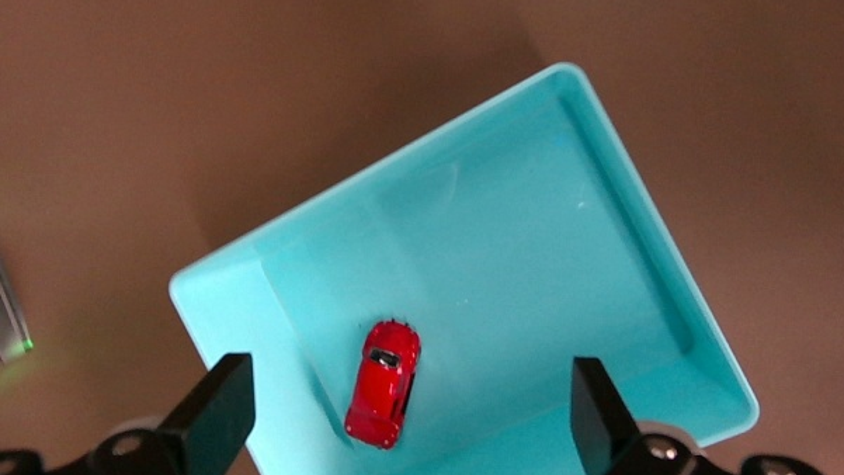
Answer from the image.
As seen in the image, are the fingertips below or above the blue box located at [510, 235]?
Below.

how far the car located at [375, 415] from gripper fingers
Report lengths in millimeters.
301 millimeters.

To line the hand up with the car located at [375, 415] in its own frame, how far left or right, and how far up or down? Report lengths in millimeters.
48 millimeters to the left, 164 millimeters down.

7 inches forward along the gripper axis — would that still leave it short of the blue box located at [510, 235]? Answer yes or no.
Yes.

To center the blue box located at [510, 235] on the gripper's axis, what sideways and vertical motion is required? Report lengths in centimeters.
6.0 centimeters to the right, 2.4 centimeters down.

